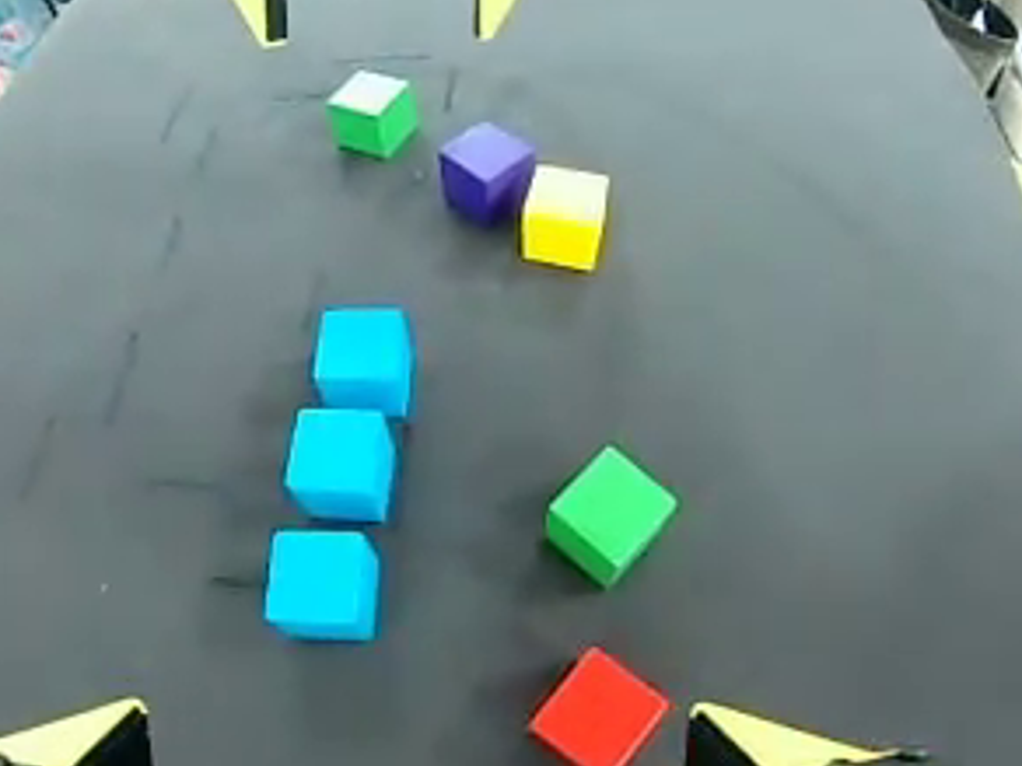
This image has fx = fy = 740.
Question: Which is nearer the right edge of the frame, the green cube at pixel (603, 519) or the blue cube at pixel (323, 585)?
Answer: the green cube

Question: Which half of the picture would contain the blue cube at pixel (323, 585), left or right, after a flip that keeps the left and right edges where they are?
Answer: left

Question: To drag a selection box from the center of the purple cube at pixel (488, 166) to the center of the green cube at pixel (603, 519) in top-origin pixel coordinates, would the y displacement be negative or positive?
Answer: positive

